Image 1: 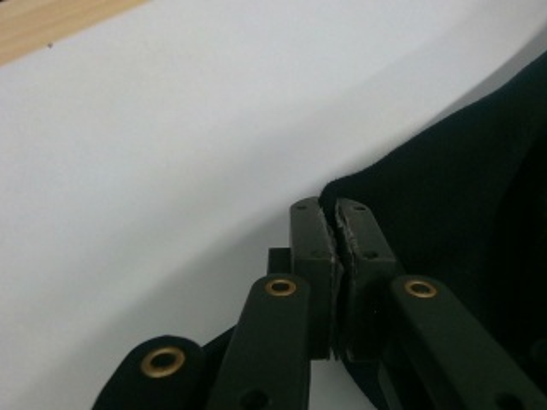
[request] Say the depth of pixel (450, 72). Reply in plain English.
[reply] It's 9.8 inches away.
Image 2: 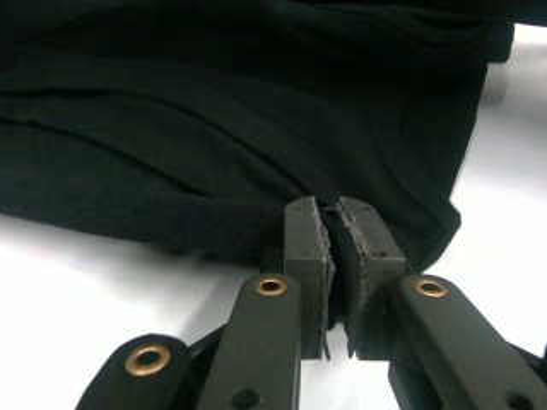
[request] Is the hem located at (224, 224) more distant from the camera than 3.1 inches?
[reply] Yep.
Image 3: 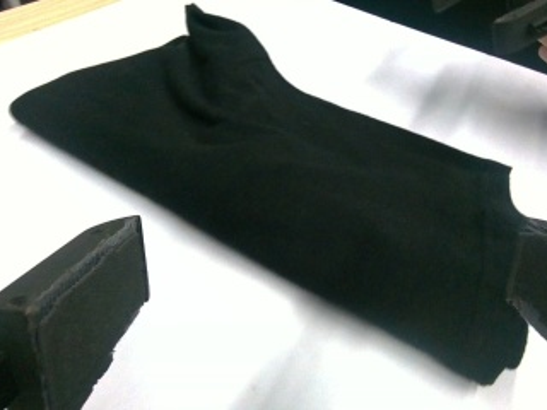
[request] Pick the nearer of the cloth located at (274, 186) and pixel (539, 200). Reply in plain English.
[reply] The cloth located at (274, 186) is closer to the camera.
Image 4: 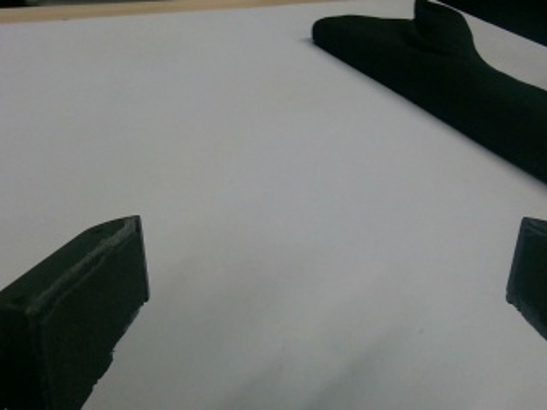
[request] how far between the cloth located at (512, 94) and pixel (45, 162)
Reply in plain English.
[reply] 13.1 inches
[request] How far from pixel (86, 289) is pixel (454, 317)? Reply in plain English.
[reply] roughly 6.3 inches
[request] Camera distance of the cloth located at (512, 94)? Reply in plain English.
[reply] 11.3 inches, roughly.
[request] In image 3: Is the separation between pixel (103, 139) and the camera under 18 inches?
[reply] Yep.
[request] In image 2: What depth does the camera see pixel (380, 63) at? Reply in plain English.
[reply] The camera is 9.0 inches from pixel (380, 63).
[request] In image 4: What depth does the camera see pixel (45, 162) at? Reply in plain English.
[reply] Depth: 8.1 inches.
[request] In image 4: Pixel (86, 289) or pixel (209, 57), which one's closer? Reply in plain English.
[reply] Pixel (86, 289) is closest.
